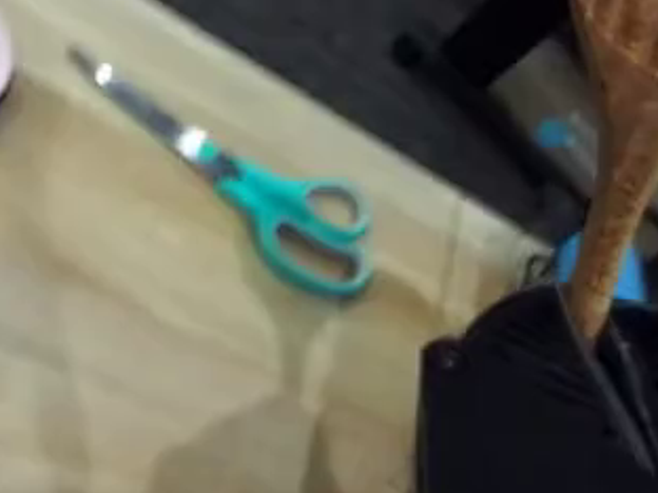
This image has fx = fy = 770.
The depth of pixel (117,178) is 43.6 cm.
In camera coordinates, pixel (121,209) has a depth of 43.0 cm.
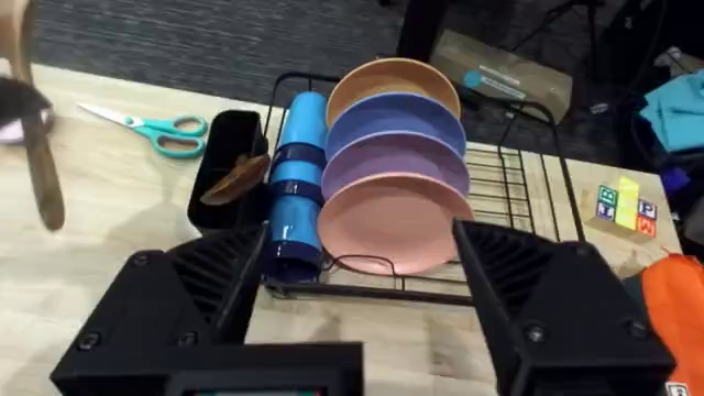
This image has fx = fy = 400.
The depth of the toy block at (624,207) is 60.8 cm.
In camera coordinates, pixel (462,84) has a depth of 197.3 cm.
